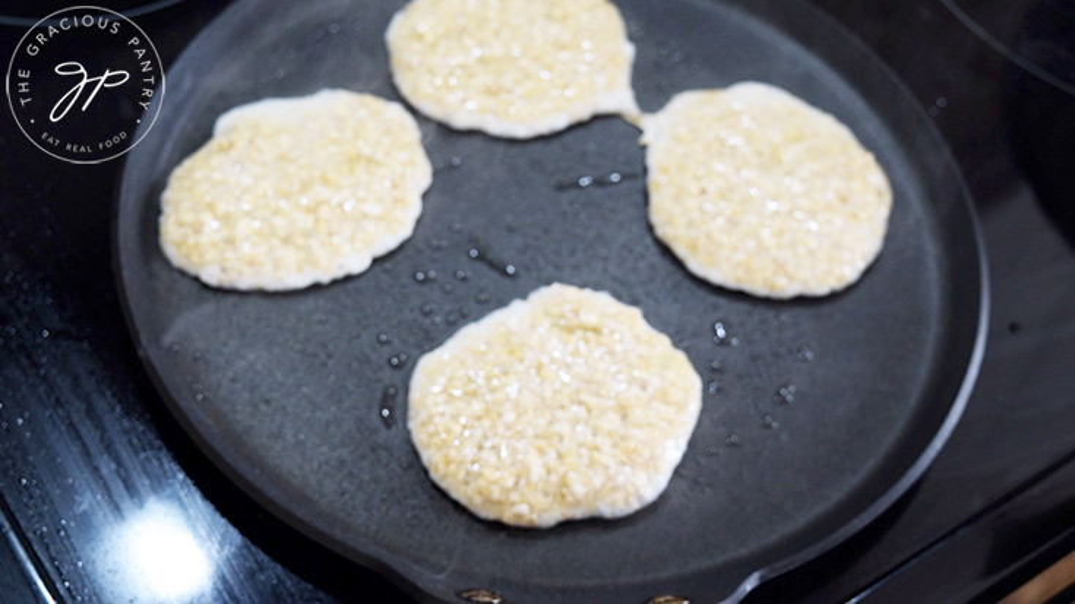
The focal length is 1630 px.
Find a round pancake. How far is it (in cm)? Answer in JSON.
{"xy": [553, 410], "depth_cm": 48.5}
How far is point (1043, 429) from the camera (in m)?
0.511
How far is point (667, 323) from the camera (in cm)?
51.6
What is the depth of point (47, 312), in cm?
47.6
